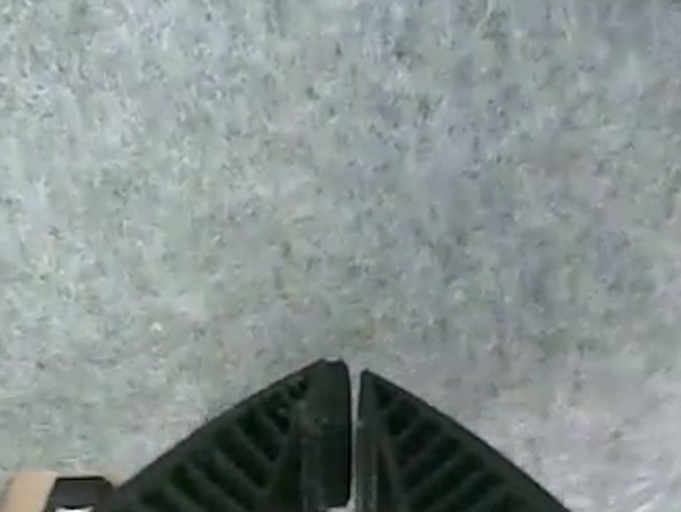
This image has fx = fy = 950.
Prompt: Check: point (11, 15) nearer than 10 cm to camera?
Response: no

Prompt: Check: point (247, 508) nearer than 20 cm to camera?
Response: yes

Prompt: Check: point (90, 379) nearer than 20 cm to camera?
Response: no

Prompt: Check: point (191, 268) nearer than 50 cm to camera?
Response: yes

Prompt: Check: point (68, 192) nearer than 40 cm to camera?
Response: yes

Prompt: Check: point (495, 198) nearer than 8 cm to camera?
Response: no

